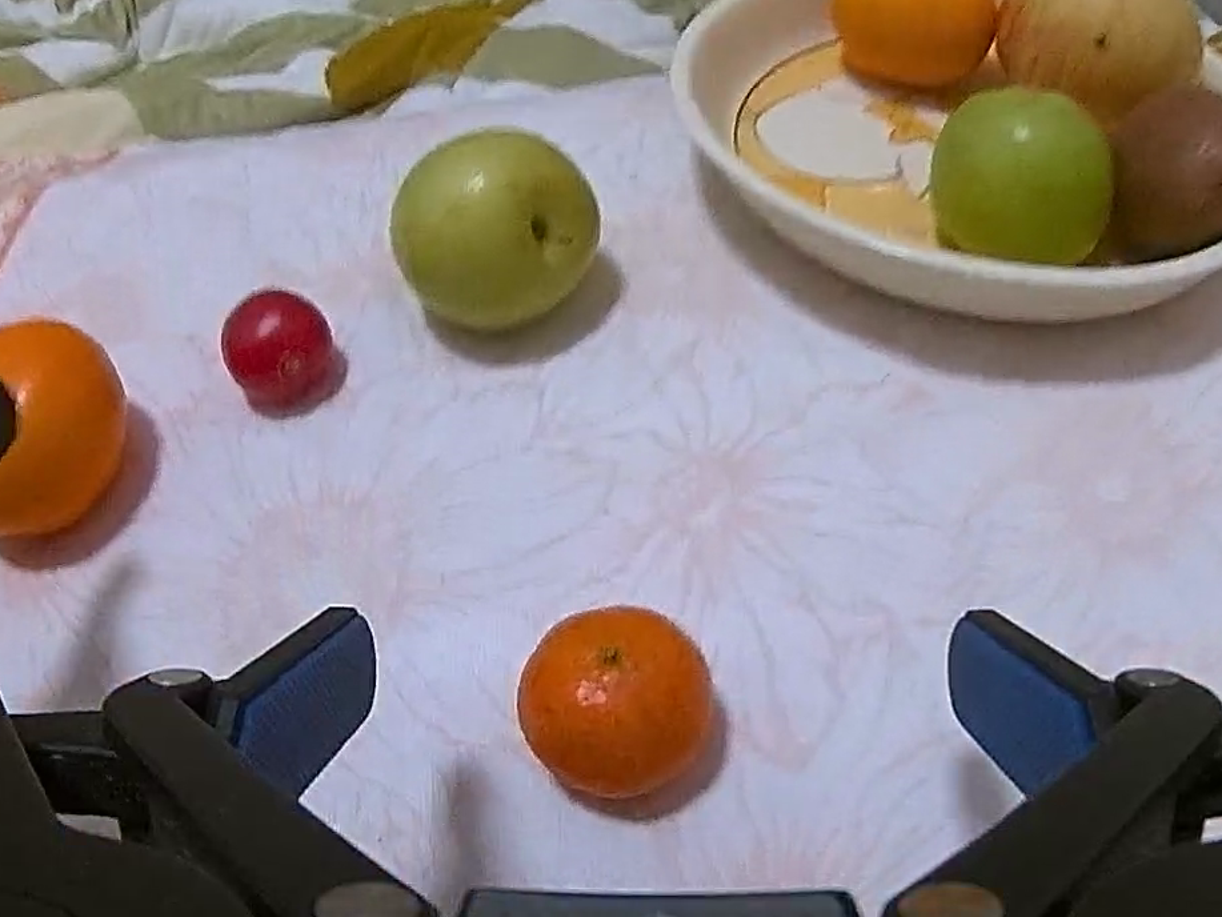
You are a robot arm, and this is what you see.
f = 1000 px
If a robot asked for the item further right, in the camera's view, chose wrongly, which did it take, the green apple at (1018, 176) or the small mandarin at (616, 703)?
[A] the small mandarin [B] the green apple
A
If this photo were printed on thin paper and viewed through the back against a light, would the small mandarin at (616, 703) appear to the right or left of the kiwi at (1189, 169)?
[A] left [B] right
B
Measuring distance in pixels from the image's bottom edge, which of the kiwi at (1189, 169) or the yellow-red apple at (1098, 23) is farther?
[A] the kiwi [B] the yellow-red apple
B
